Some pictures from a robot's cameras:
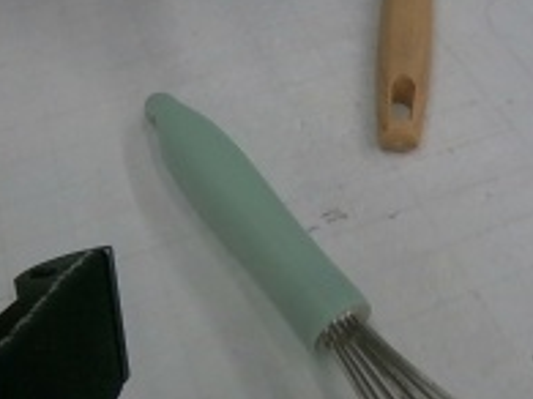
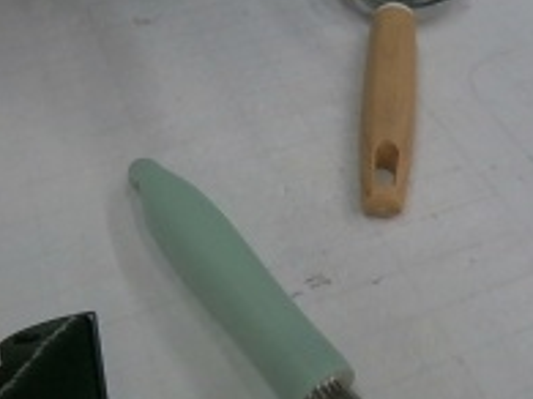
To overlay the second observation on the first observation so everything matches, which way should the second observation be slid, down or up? up
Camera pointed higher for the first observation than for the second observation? no
